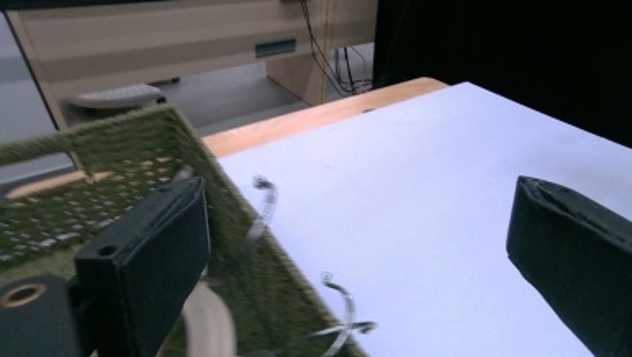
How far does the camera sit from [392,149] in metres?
0.516

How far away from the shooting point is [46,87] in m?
1.169

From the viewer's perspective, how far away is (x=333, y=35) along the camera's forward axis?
172.8cm

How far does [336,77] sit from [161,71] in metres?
0.945

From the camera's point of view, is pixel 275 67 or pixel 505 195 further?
pixel 275 67

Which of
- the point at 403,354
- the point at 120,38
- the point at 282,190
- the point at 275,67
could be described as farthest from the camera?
the point at 275,67

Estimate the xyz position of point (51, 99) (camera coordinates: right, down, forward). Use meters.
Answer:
(-0.894, -0.269, 1.193)

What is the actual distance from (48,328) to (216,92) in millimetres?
2100

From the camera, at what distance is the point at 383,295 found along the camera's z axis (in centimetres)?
31.7

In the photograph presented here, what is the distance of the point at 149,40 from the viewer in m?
1.299

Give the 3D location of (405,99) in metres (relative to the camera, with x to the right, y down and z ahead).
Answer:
(0.177, -0.158, 0.698)

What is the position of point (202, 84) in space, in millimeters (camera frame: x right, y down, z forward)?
(-672, -558, 2091)

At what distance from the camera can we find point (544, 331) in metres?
0.295

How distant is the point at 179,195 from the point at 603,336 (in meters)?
0.094

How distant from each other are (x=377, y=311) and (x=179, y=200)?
10.26 inches

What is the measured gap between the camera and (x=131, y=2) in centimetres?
93.2

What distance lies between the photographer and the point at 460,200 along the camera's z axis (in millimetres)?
429

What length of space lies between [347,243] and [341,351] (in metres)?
0.202

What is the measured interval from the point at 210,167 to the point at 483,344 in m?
0.259

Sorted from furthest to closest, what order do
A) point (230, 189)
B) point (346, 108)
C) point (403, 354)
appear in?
point (346, 108)
point (403, 354)
point (230, 189)

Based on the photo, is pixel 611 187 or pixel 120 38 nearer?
pixel 611 187

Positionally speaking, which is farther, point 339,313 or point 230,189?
point 339,313

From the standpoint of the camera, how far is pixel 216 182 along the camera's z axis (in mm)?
266
